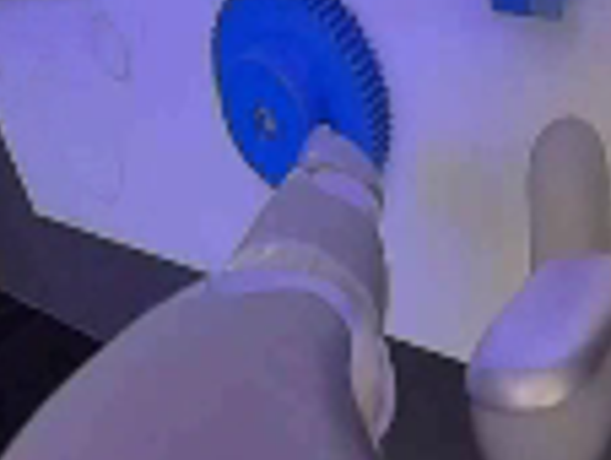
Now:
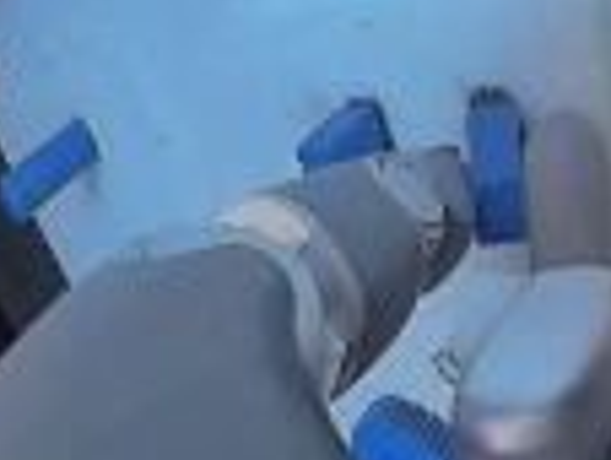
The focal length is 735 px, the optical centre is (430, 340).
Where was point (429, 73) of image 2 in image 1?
out of view
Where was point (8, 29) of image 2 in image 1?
out of view
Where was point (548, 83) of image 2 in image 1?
out of view
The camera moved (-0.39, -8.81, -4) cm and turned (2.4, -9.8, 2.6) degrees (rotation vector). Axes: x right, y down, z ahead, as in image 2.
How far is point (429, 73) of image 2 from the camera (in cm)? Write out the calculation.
Same point in image 1: out of view, so can't triangulate
Depth: about 14.6 cm
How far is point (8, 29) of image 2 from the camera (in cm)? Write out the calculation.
Same point in image 1: out of view, so can't triangulate
Depth: about 28.0 cm
